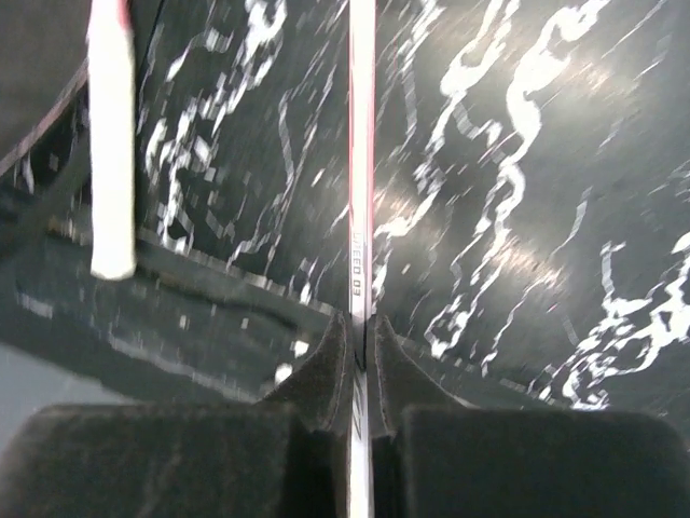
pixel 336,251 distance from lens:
33 centimeters
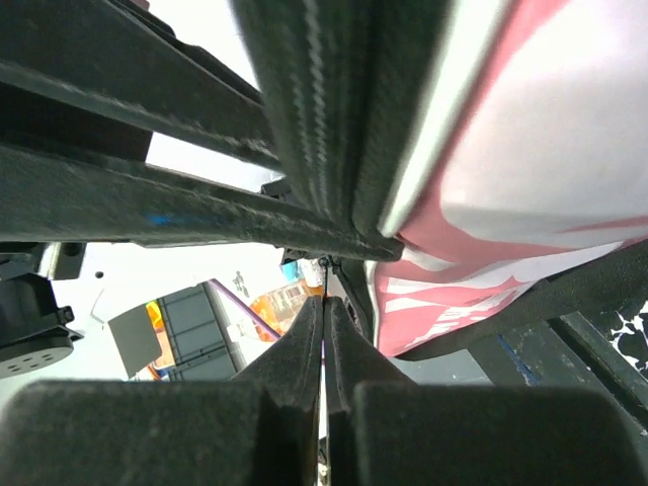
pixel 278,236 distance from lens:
9 centimeters
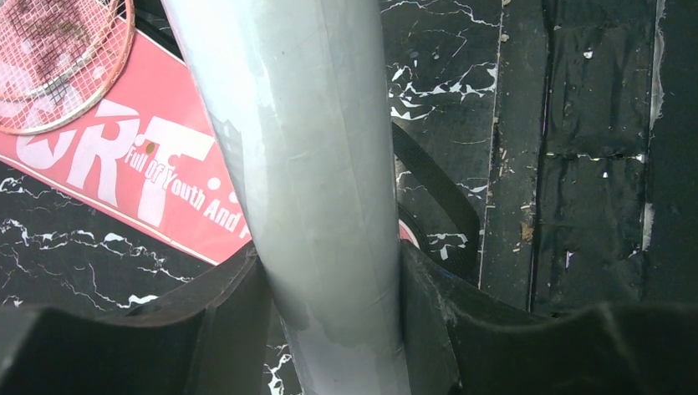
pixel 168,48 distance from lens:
38 centimeters
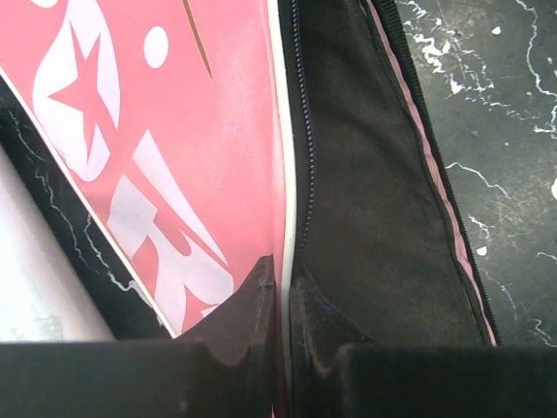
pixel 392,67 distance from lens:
24 centimeters
